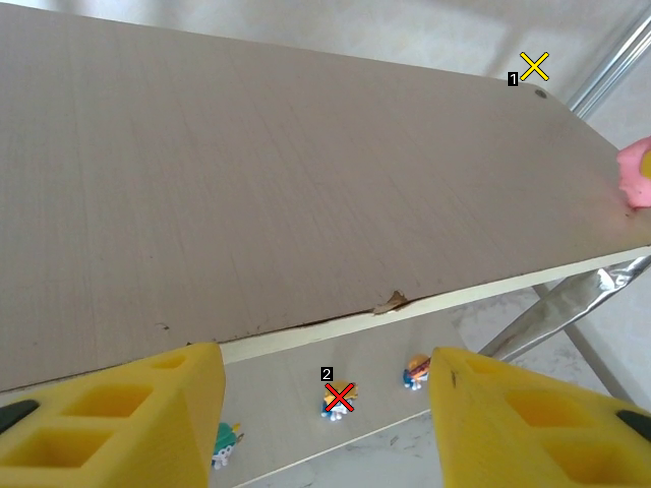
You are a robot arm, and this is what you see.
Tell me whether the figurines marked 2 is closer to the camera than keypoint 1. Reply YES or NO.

YES.

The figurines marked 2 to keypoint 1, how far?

573 mm.

